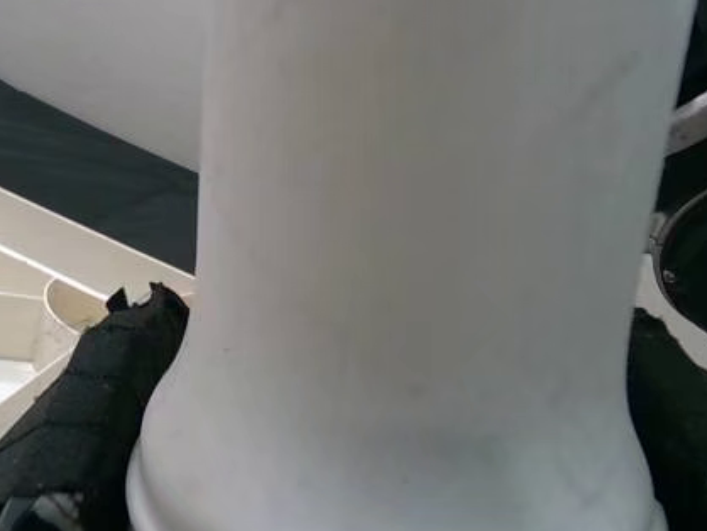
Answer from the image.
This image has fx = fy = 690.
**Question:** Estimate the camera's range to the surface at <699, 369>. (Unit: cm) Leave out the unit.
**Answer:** 8

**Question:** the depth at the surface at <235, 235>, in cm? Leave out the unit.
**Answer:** 6

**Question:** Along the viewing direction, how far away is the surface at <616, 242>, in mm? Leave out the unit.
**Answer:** 67

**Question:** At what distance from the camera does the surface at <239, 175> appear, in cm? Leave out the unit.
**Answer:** 6

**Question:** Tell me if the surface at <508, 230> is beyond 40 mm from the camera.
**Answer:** yes

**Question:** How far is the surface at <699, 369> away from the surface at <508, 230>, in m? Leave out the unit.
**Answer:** 0.03

